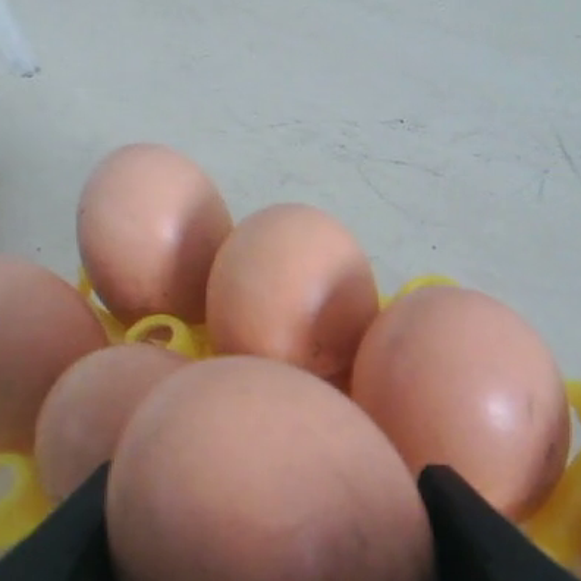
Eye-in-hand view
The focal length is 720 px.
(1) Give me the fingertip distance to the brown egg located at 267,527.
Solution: 4.1 centimeters
